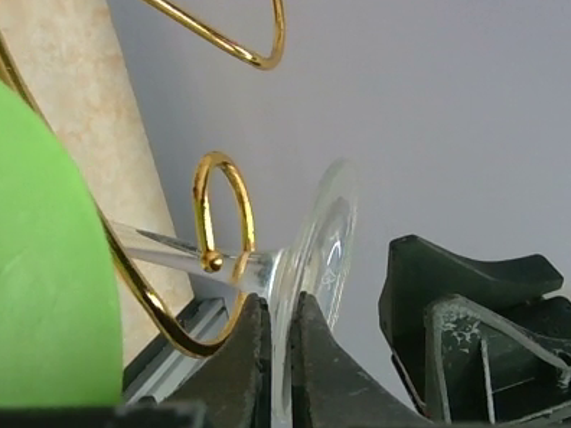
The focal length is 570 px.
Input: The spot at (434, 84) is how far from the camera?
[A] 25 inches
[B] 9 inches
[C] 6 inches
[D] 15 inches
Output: A
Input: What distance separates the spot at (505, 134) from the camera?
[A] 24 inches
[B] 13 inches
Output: A
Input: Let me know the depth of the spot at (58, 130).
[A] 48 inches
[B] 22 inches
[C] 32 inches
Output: B
